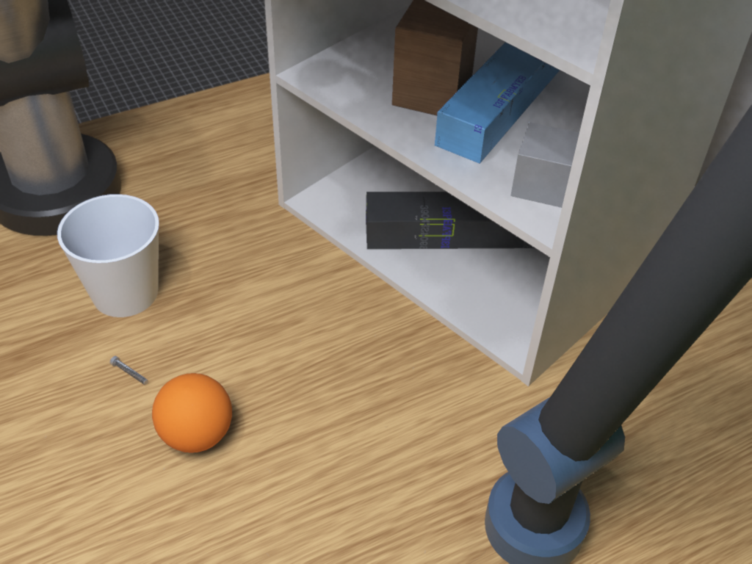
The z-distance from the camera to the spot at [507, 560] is 28.4 inches.
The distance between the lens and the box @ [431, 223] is 36.4 inches.
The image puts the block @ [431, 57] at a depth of 31.4 inches.
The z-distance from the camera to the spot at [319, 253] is 37.6 inches.
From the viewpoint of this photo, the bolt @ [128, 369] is 33.0 inches away.
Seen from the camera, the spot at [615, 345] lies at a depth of 20.2 inches.
